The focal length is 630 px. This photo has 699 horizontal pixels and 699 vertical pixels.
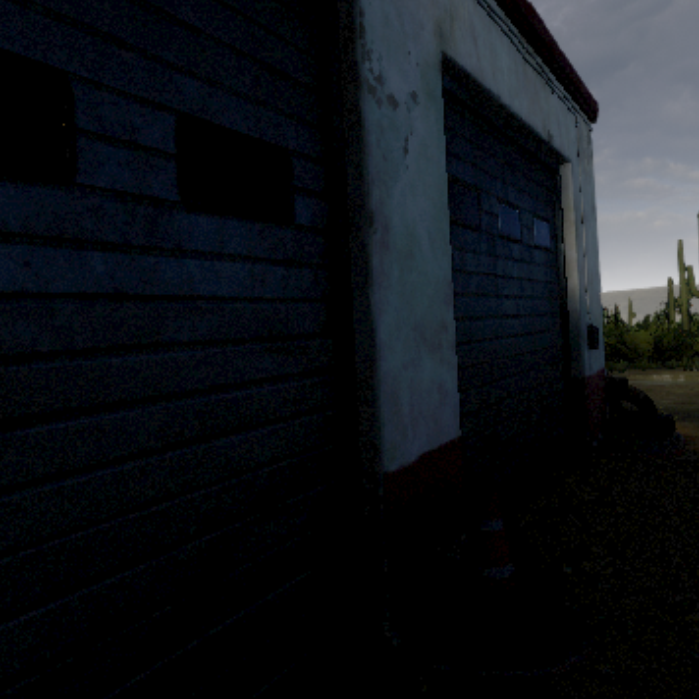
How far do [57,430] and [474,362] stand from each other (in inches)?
129

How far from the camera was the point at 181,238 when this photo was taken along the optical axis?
7.12 ft

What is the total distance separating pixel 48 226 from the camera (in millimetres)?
1744

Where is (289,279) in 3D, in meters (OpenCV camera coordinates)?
(-0.26, -0.31, 2.70)

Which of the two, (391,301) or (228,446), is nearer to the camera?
(228,446)

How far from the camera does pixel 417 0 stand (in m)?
3.50

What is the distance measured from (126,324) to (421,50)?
2.53 metres

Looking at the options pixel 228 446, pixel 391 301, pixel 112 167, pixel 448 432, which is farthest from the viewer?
pixel 448 432

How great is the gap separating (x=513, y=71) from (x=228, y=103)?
354 cm

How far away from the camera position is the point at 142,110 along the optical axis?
79.7 inches

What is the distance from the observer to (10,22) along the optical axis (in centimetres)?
165

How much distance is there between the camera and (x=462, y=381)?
4366mm

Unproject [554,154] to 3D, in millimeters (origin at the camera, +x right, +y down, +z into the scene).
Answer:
(2129, -2042, 6418)

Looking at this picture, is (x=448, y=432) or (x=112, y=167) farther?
(x=448, y=432)

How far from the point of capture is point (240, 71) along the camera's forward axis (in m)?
2.44

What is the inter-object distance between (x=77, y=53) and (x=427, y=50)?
7.73ft

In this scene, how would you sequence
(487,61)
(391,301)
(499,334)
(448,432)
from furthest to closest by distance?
(499,334), (487,61), (448,432), (391,301)

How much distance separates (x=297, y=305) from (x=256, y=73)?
98cm

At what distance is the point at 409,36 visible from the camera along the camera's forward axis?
11.1ft

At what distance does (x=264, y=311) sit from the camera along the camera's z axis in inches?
100

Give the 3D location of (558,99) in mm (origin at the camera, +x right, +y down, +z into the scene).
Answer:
(2198, -2646, 6463)

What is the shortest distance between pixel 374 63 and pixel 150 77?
1364 mm

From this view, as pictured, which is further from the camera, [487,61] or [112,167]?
[487,61]
